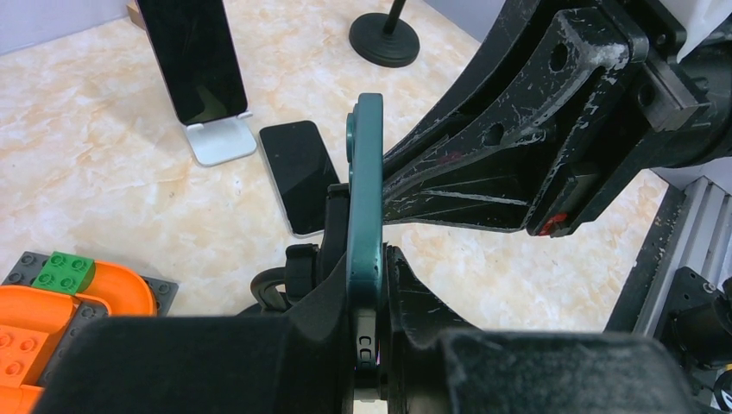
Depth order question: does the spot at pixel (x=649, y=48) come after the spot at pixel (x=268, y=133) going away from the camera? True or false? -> false
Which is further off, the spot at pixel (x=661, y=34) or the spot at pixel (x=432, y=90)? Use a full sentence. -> Out of the spot at pixel (x=661, y=34) and the spot at pixel (x=432, y=90), the one further from the camera is the spot at pixel (x=432, y=90).
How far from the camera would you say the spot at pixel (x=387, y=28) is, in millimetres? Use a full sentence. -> Looking through the camera, the spot at pixel (x=387, y=28) is about 567 mm away.
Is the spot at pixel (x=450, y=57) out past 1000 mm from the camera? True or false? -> false
